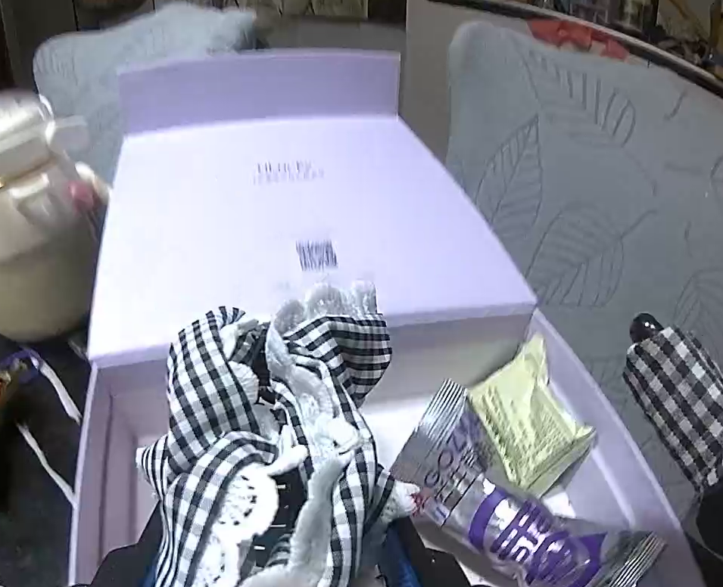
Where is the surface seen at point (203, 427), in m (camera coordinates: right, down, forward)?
(-0.030, 0.025, 0.081)

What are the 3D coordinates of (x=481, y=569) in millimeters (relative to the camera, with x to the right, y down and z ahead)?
(56, 112, 167)

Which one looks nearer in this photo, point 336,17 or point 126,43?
point 126,43

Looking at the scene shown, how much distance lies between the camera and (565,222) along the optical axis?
1.374 ft

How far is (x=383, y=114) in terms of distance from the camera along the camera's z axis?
0.375 metres

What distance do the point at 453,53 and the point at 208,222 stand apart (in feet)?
1.052

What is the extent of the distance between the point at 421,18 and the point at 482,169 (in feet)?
3.993

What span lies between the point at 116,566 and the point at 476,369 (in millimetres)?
212

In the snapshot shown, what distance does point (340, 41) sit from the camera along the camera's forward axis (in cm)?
191.0

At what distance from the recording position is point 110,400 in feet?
0.595

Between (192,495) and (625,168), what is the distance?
1.514 ft

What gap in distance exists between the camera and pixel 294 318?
4.10 inches

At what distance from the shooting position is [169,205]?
25.1 centimetres

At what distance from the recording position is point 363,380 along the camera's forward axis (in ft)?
0.394

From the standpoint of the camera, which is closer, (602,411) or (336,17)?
(602,411)

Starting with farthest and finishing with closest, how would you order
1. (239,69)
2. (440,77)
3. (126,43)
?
1. (440,77)
2. (126,43)
3. (239,69)

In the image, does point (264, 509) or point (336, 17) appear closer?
point (264, 509)

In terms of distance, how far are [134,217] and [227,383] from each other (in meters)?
0.195

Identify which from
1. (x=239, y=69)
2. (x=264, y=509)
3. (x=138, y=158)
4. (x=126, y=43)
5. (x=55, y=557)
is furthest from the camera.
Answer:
(x=126, y=43)

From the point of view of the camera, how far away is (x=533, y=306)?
0.237 metres

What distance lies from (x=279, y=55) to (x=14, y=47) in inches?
139.75

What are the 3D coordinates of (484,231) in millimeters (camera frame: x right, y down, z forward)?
(74, -39, 273)

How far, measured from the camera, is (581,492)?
0.641ft
